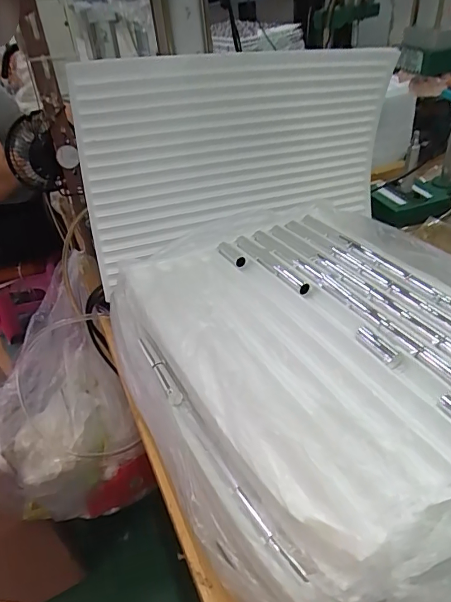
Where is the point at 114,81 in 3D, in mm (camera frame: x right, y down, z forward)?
(-132, -260, 524)

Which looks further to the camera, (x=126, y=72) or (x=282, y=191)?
(x=282, y=191)

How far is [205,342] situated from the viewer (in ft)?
1.441

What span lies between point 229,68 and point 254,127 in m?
0.103

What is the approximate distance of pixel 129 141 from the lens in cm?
58.6

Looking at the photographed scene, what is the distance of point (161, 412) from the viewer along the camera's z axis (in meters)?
0.440

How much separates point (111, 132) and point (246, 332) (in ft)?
1.031

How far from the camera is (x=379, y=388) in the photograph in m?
0.393

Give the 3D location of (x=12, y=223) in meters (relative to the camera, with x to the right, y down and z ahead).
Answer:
(-0.601, -0.218, 1.244)

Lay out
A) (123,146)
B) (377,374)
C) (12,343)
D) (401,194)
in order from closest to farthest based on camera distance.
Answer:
(377,374)
(123,146)
(401,194)
(12,343)

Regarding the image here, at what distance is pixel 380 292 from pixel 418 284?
54mm

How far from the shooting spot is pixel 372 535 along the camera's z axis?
11.06 inches

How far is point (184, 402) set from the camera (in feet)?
1.502

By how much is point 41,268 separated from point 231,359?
1045mm

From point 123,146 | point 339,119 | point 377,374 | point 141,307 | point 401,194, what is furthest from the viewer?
point 401,194

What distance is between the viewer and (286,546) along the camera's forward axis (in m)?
0.318

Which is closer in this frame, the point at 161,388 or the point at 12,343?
the point at 161,388

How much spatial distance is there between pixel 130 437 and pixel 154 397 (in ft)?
1.513

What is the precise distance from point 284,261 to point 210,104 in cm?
24.0

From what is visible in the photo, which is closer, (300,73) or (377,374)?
(377,374)

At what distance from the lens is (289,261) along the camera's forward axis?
578 millimetres

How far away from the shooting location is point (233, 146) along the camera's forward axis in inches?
26.20

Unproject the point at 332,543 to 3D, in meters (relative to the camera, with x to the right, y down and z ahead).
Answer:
(0.070, 0.159, 0.289)
